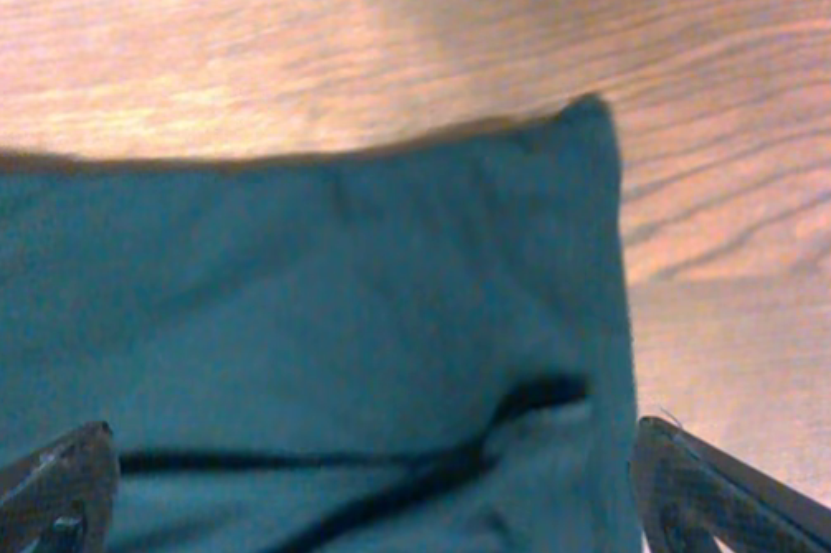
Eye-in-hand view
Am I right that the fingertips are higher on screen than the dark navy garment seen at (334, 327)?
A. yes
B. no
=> B
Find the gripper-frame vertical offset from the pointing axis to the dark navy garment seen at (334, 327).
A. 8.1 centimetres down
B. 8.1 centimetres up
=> A
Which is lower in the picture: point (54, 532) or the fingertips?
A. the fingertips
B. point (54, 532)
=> B
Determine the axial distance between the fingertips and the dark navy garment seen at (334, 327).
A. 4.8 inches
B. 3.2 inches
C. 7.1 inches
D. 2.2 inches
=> C
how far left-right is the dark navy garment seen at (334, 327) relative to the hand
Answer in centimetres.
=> 2.0 centimetres left
